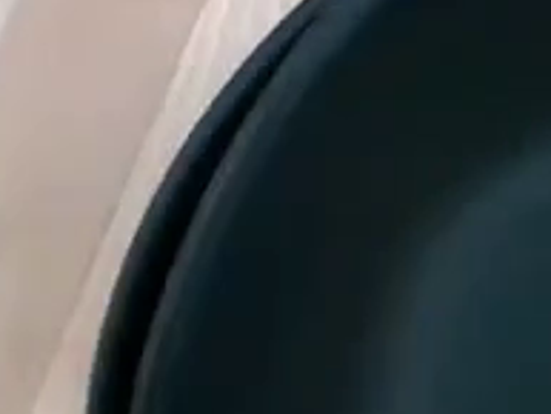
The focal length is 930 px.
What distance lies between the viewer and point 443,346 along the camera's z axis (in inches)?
5.30

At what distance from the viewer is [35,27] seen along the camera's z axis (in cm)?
26.8

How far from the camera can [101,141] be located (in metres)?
0.27

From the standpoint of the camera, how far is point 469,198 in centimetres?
13.3

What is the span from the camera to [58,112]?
266 mm

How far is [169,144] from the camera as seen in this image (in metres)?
0.27

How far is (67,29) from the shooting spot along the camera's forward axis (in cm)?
26.9

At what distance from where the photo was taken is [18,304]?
0.850 ft

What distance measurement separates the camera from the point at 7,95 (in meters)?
0.26
